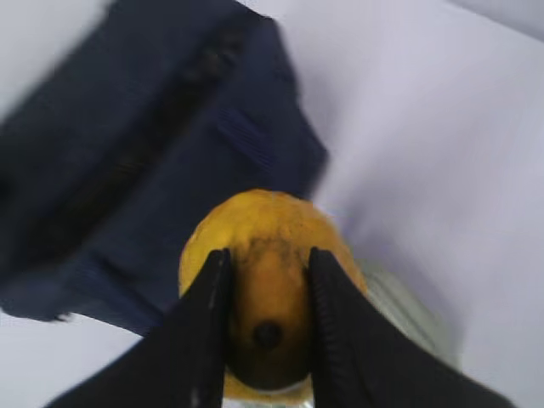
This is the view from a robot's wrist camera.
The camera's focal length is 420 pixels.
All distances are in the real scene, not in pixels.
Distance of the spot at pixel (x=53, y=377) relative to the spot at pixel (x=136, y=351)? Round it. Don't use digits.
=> forty centimetres
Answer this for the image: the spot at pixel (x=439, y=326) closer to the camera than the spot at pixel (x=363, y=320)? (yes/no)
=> no
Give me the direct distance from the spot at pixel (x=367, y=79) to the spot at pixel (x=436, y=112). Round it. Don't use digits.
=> eight centimetres
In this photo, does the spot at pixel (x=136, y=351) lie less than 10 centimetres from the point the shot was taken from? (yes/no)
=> yes
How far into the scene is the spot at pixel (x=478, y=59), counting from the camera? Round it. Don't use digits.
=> forty-two centimetres
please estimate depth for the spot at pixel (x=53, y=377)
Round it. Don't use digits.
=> thirty-nine centimetres
